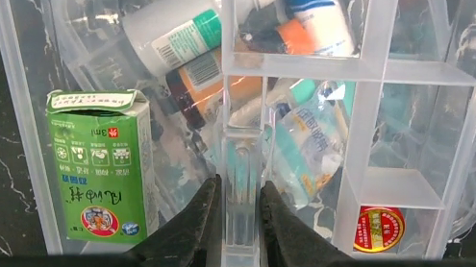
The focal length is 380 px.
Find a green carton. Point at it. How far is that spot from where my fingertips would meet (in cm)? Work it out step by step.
Where the fingertips would meet: pixel (241, 186), depth ≈ 14.9 cm
Green carton: pixel (100, 167), depth ≈ 16.8 cm
Forward = object depth - fingertip depth = 16.8 - 14.9 = 1.9 cm
Right of the fingertips ≈ -6.3 cm
Down from the fingertips ≈ -0.6 cm
Straight-line distance = √(forward² + right² + down²) = √(1.9² + (-6.3)² + (-0.6)²) = 6.6 cm
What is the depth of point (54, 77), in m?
0.274
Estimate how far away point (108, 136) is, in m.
0.166
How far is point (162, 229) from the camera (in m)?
0.092
